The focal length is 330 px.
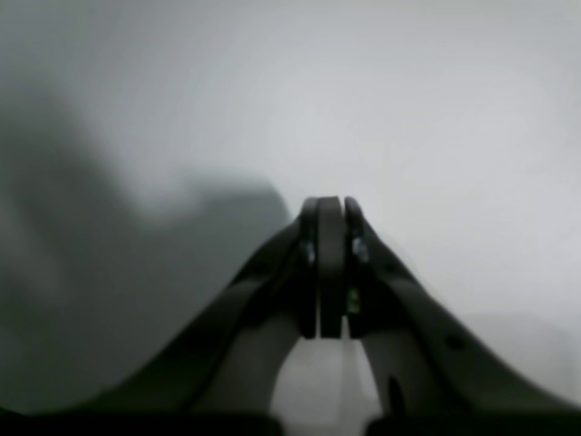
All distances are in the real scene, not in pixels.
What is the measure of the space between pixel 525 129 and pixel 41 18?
0.267 meters

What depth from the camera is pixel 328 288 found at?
9.3cm

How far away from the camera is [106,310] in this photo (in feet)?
0.658

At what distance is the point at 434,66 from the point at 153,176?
15.2cm

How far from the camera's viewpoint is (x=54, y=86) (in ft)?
0.667

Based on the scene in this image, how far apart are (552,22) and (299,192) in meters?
0.132

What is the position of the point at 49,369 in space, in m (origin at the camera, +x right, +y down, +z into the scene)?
(-0.148, 0.094, 0.218)

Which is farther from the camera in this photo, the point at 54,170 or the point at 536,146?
the point at 54,170

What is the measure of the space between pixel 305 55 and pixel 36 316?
22.4 centimetres

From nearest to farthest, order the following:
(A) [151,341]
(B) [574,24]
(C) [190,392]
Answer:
1. (C) [190,392]
2. (B) [574,24]
3. (A) [151,341]

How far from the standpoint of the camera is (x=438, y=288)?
148mm

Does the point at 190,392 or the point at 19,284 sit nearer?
the point at 190,392

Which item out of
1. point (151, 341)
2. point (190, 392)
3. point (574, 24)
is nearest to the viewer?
point (190, 392)

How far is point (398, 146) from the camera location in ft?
0.496

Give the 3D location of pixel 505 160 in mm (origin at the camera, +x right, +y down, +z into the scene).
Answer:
(95, -26, 136)

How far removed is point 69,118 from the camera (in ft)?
0.659

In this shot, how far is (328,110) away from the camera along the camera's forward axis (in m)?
0.158

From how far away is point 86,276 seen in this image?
206 millimetres

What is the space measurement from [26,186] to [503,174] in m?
0.265

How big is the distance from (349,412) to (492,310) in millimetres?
89

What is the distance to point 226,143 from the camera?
172 mm

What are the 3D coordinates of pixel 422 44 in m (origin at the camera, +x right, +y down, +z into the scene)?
(0.061, -0.080, 0.146)
